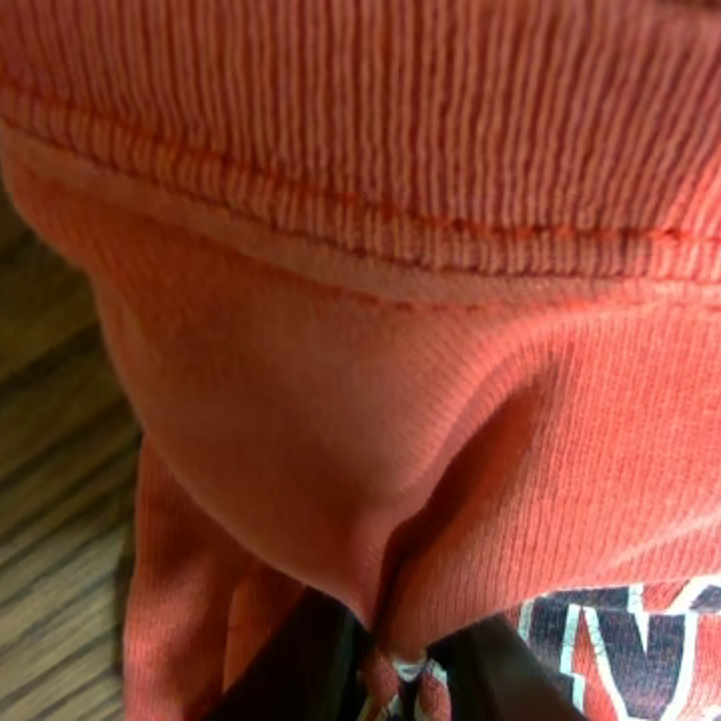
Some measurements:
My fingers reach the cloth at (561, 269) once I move two centimetres to the right, five centimetres up and one centimetre back.
